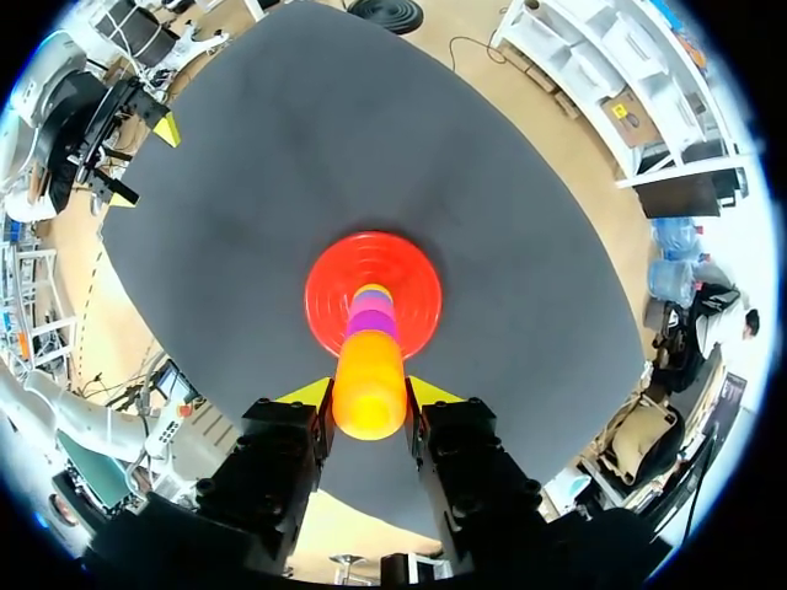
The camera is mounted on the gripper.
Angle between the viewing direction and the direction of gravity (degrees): 9
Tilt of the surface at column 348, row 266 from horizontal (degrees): 4
